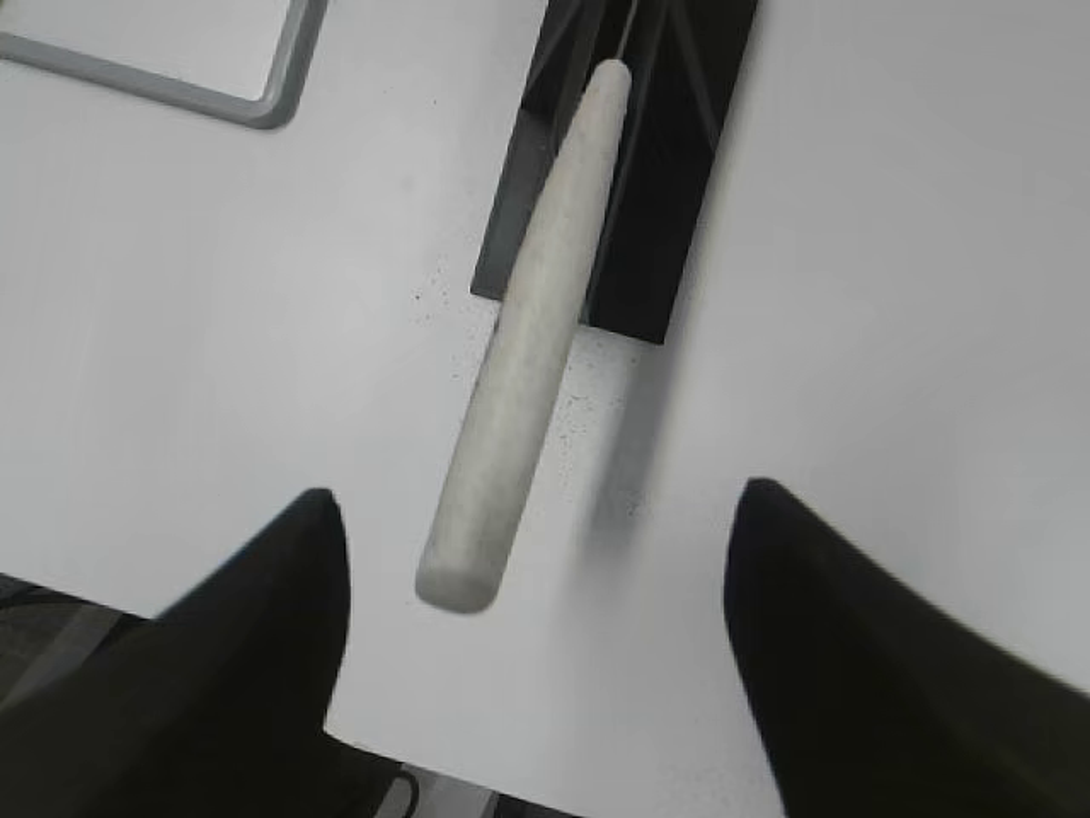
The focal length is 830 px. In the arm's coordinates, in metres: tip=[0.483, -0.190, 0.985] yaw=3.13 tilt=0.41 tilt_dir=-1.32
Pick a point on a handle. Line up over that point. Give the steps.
Handle: at (482, 501)
Spot straight below the gripper: (588, 428)
Error right in the image: about -0.016 m
Error up in the image: about -0.001 m
Image right, in the arm's axes = (cos(yaw), sin(yaw)) = (cos(3.13), sin(3.13)) = (-1.000, 0.012)
Image up, in the arm's axes = (-sin(yaw), cos(yaw)) = (-0.012, -1.000)
Move = error right * image right + error up * image up = -0.016 * (-1.000, 0.012) + (-0.001) * (-0.012, -1.000) = (0.016, 0.001) m
Goal = tip + move = (0.483, -0.190) + (0.016, 0.001) = (0.499, -0.189) m
Length of the move = sqrt(0.016^2 + 0.001^2) = 0.016 m
Lined up before the move (within 0.02 m)? 0.016 < 0.02, so yes
